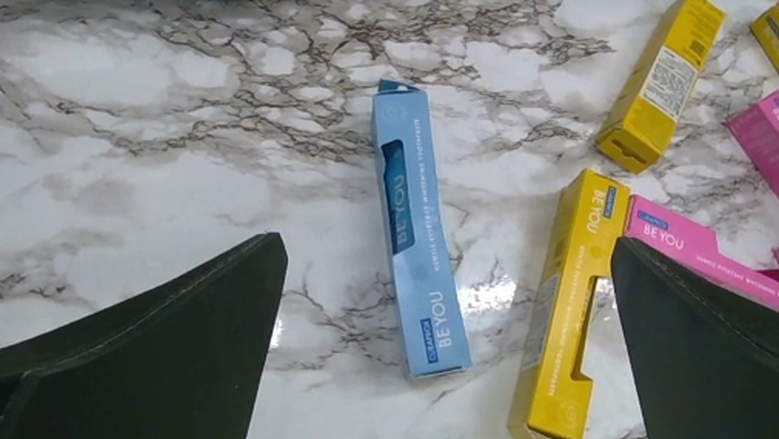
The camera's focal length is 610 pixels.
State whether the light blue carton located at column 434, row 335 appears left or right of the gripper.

Pretty sure it's left.

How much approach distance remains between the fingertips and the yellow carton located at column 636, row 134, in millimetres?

201 mm.

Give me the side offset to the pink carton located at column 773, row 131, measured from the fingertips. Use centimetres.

Probably 24 cm right.

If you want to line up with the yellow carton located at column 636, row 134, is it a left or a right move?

Right, that's it.

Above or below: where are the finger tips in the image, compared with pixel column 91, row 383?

The finger tips appear above pixel column 91, row 383 in the image.

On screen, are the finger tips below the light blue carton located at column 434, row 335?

No.

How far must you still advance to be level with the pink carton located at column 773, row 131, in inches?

9 in from the fingertips.

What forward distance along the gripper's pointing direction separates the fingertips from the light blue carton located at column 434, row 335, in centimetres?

Approximately 5 cm.

